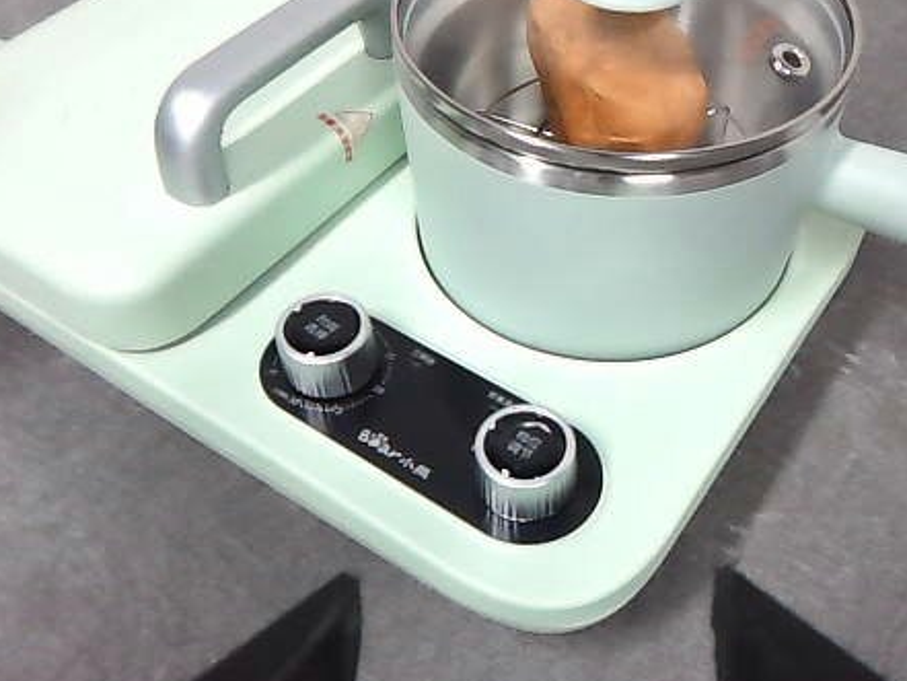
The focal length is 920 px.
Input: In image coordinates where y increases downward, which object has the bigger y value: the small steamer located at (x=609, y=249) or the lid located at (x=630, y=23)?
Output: The small steamer
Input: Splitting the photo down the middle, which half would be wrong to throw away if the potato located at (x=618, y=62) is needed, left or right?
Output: Right
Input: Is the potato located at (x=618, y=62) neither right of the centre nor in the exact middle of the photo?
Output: No
